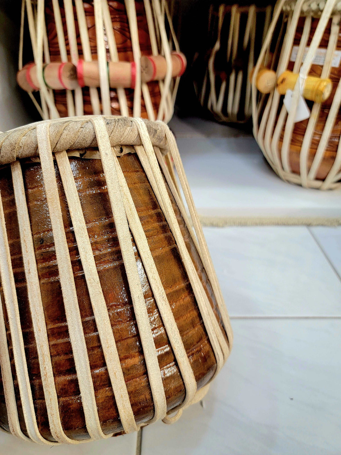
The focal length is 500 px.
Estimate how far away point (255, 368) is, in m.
0.50
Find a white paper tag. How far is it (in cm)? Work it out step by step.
Position in the image: (300, 107)
Edge pixels: (286, 92), (307, 118)
Size in the image = √((307 - 286)² + (118 - 92)²) = 33 px
True size ≈ 4.5 cm
Distance from the camera = focal length × true size / size in the image = 500 × 4.5 / 33 = 68.2 cm
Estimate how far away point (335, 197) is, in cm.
73.6
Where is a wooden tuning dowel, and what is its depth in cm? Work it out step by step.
Position in the image: (49, 76)
Edge pixels: (16, 78), (76, 75)
Size in the image = √((76 - 16)² + (78 - 75)²) = 60 px
True size ≈ 7.8 cm
Distance from the camera = focal length × true size / size in the image = 500 × 7.8 / 60 = 65.0 cm
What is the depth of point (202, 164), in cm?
83.8
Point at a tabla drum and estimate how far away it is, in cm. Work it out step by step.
Position in the image: (230, 59)
Edge pixels: (218, 119), (242, 6)
Size in the image = √((242 - 218)² + (119 - 6)²) = 116 px
True size ≈ 21.0 cm
Distance from the camera = focal length × true size / size in the image = 500 × 21.0 / 116 = 90.5 cm
